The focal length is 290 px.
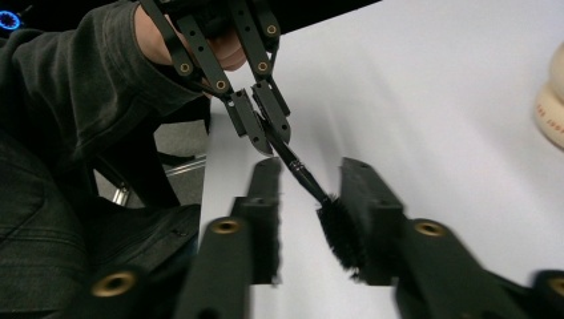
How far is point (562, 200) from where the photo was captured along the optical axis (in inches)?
7.48

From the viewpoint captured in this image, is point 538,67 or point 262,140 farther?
point 538,67

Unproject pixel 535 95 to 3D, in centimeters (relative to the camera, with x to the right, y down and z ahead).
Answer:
(22.4, -5.7, 25.3)

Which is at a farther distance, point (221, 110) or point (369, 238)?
point (221, 110)

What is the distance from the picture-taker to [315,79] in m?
0.378

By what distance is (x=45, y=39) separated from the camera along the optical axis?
33.2 cm

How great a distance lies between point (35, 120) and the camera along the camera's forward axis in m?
0.347

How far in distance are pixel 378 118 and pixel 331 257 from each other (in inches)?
5.98

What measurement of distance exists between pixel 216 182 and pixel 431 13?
369mm

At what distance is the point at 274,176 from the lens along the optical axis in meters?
0.108

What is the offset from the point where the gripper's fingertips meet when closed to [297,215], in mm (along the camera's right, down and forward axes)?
(5, 42, 135)

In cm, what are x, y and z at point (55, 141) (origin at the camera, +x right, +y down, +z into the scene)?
(-28.6, -2.2, 36.2)

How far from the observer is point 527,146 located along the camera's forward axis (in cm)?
22.3

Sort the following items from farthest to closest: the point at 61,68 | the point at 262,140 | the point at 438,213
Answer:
the point at 61,68 → the point at 438,213 → the point at 262,140

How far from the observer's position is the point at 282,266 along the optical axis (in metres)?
0.221

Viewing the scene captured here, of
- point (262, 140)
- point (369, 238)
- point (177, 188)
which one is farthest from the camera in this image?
point (177, 188)

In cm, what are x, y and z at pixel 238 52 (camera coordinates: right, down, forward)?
(-3.2, -8.1, 21.8)

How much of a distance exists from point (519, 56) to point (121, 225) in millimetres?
505

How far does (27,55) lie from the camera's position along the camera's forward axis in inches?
12.88

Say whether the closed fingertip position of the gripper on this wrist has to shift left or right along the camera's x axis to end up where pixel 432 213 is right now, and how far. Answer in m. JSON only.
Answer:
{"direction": "right", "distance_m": 0.102}

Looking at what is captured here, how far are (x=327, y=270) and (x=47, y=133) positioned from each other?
376 mm

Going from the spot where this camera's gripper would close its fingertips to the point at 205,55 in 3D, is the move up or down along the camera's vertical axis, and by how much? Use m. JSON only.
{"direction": "up", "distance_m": 0.068}

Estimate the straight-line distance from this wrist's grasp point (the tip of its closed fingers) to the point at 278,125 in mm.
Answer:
59

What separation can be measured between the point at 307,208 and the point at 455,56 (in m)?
0.245

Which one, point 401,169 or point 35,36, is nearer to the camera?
point 401,169

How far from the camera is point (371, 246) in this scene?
8.0cm

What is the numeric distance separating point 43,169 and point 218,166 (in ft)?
0.663
